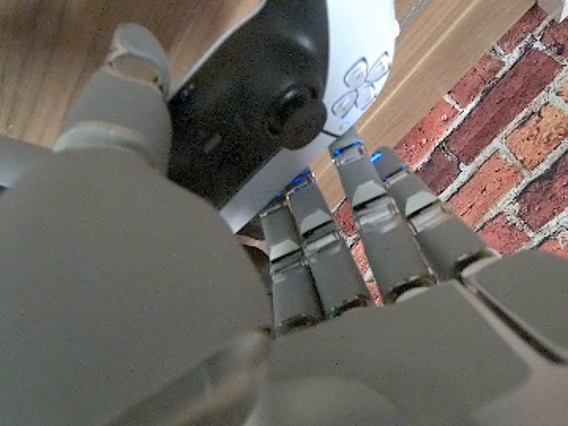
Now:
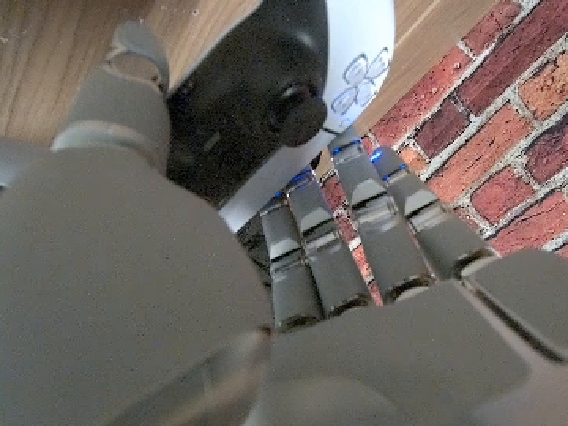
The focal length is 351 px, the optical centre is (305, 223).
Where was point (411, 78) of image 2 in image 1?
[401, 129]
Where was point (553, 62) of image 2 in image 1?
[537, 113]
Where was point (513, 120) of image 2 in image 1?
[502, 169]
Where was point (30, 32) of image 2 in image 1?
[31, 85]
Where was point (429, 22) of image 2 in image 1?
[417, 77]
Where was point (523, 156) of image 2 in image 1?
[515, 204]
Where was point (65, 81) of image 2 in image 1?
hidden
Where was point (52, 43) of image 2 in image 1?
[49, 94]
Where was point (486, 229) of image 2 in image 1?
hidden
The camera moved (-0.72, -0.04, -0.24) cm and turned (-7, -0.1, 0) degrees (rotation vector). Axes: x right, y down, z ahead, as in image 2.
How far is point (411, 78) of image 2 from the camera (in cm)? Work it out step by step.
Same point in image 1: (401, 129)
Lens distortion: small, but non-square pixels can throw off triangulation
Depth by eye ≈ 56.3 cm
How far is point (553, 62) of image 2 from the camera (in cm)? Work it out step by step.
Same point in image 1: (537, 113)
Lens distortion: small, but non-square pixels can throw off triangulation
Depth by eye ≈ 50.9 cm
